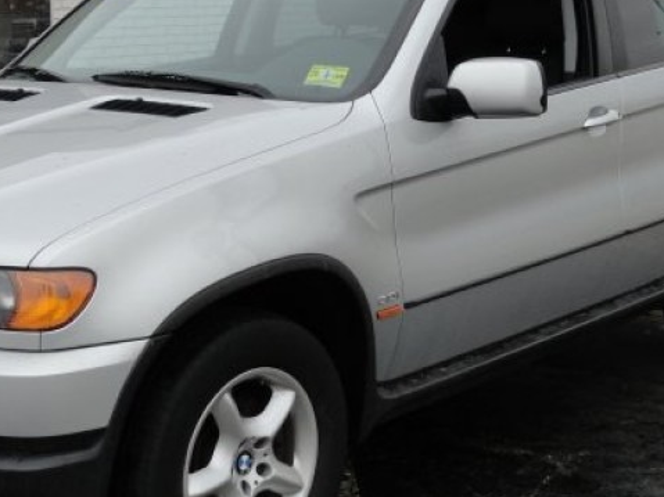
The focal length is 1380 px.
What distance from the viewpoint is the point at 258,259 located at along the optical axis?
3366mm

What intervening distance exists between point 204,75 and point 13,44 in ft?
22.2

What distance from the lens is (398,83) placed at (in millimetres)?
3894

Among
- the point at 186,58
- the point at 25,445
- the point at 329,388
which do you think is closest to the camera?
the point at 25,445

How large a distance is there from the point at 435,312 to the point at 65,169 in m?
1.19

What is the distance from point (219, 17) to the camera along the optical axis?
4.47 metres

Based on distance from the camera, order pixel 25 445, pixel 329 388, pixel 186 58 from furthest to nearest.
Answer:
pixel 186 58 > pixel 329 388 > pixel 25 445

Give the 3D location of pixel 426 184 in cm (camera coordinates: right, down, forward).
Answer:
(26, -18, 390)

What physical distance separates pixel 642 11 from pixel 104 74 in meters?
1.99

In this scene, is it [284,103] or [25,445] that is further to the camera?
[284,103]

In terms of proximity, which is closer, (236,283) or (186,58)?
(236,283)

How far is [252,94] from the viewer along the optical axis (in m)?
3.96

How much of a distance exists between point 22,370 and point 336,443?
995mm

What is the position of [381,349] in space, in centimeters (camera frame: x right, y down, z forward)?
(14, 28, 382)

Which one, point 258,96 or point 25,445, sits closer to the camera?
point 25,445

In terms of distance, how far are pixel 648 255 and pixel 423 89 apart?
1386 mm

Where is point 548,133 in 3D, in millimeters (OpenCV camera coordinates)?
(678, -363, 4361)

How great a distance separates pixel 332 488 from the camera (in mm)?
3693

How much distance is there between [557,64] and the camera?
468cm

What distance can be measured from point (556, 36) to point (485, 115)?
98 cm

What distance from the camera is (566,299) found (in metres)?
4.53

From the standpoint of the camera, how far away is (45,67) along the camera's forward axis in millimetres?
4689

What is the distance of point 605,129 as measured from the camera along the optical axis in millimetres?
4627
